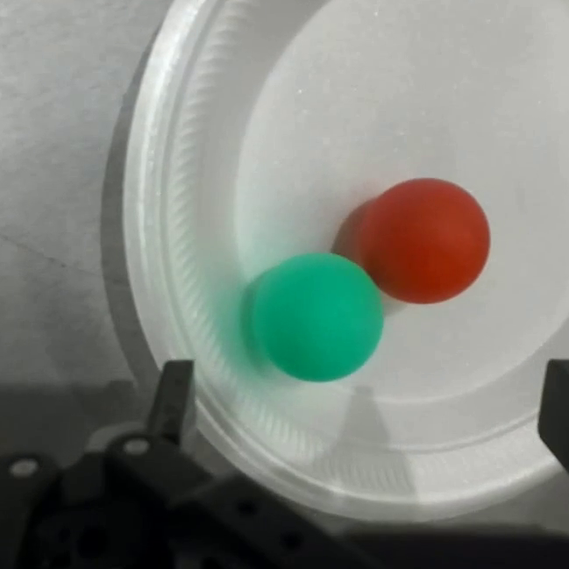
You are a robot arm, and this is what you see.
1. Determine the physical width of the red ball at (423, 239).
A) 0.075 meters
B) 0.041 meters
B
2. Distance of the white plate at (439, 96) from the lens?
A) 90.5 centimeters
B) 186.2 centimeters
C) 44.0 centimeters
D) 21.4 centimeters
D
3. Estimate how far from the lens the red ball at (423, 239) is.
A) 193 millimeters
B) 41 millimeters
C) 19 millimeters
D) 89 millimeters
A
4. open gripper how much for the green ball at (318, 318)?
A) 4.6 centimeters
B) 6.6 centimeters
A
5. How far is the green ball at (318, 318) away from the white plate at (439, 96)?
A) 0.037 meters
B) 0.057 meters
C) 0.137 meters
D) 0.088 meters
D
